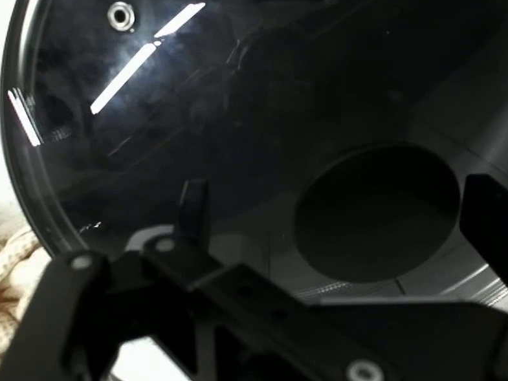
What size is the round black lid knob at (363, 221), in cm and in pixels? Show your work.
Physical size ≈ 5.7 cm
Endpoints: (300, 253), (455, 175)
Apparent size = √((455 - 300)² + (253 - 175)²) = 174 px
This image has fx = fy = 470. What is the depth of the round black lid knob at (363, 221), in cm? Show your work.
Depth = focal length × physical size / apparent size = 470 × 5.7 / 174 = 15.4 cm
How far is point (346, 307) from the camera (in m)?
0.093
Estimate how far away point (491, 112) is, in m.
0.266
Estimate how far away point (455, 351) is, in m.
0.082
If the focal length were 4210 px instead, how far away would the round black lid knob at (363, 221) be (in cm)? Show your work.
Depth = focal length × physical size / apparent size = 4210 × 5.7 / 174 = 137.9 cm
